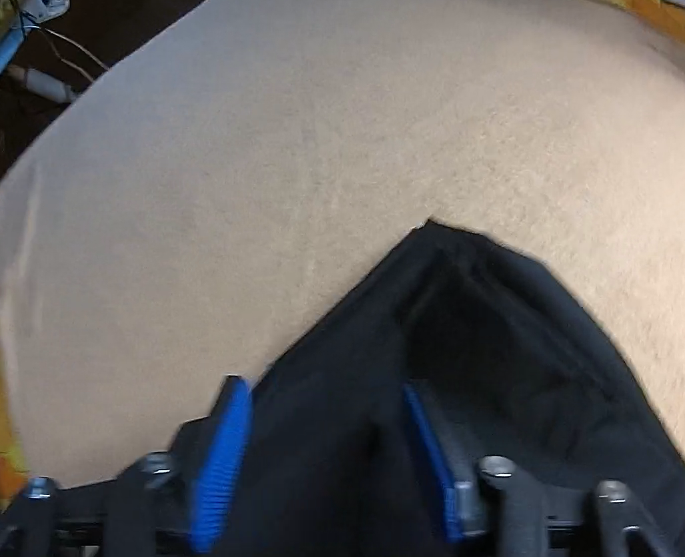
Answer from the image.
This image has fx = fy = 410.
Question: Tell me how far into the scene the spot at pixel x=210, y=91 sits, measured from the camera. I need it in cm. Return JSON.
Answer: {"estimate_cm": 25.1}

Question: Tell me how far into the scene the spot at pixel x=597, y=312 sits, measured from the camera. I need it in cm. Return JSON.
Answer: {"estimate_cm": 14.6}

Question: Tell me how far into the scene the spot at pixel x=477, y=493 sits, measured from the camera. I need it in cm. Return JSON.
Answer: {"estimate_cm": 7.2}

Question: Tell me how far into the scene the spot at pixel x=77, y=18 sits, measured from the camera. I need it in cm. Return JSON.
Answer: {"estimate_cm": 100.1}

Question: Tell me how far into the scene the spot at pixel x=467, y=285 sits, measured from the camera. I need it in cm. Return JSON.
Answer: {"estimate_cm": 15.9}

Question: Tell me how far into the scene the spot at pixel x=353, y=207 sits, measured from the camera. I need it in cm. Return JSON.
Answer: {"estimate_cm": 19.1}

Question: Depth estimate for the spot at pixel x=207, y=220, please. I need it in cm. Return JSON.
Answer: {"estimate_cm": 20.9}

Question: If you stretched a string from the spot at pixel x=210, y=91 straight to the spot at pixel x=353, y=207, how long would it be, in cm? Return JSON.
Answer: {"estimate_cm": 14.8}

